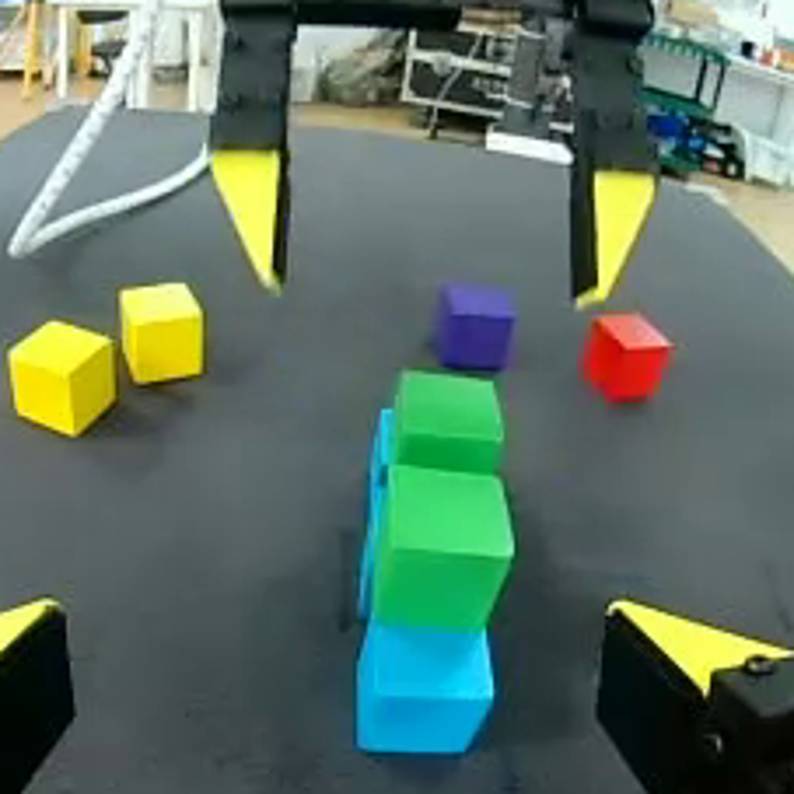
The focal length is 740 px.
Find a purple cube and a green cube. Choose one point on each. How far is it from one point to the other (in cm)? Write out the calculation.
Purple cube: pixel (473, 327), depth ≈ 33.9 cm
Green cube: pixel (445, 536), depth ≈ 17.0 cm
Gap in the image plane ≈ 6.4 cm
Depth gap = 33.9 − 17.0 = 16.9 cm
Distance = √(gap in the image plane² + depth gap²) = √(6.4² + 16.9²) = 18.1 cm
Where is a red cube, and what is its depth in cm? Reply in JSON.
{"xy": [624, 362], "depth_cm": 33.2}
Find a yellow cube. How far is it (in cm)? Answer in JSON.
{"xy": [64, 365], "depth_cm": 25.9}
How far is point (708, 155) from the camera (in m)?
3.91
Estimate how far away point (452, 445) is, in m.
0.21
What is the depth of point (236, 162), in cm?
19.6
